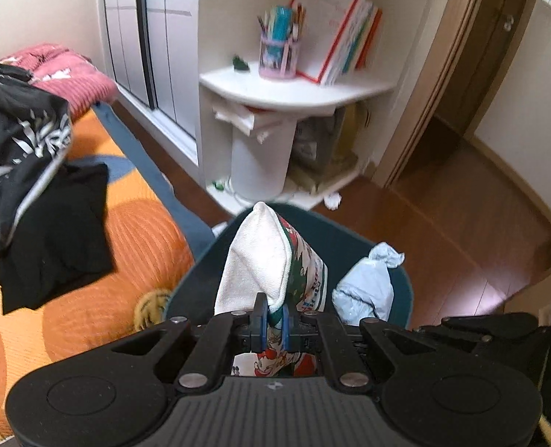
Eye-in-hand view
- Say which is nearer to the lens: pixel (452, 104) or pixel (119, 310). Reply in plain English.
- Looking at pixel (452, 104) and pixel (119, 310), the camera sits closer to pixel (119, 310).
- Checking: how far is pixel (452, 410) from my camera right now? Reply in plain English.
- Looking through the camera, pixel (452, 410) is about 39 mm away.
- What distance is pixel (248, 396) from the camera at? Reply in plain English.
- Pixel (248, 396) has a depth from the camera of 52 mm.
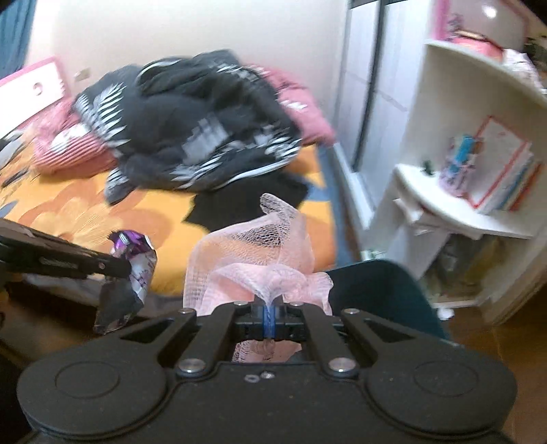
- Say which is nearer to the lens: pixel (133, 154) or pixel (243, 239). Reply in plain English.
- Looking at pixel (133, 154) and pixel (243, 239), the camera sits closer to pixel (243, 239).
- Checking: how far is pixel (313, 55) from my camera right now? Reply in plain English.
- Looking through the camera, pixel (313, 55) is about 1363 mm away.
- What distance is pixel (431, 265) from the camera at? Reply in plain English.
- Pixel (431, 265) has a depth from the camera of 865 mm.
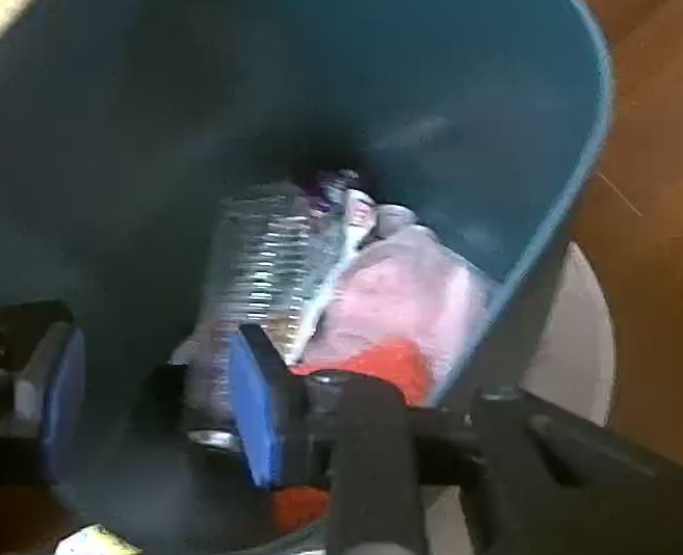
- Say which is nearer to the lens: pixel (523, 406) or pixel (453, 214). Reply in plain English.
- Looking at pixel (523, 406) and pixel (453, 214), the camera sits closer to pixel (523, 406).
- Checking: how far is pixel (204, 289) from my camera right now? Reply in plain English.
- Looking through the camera, pixel (204, 289) is about 484 mm away.
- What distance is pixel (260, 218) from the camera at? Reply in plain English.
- Pixel (260, 218) has a depth from the camera of 481 mm.
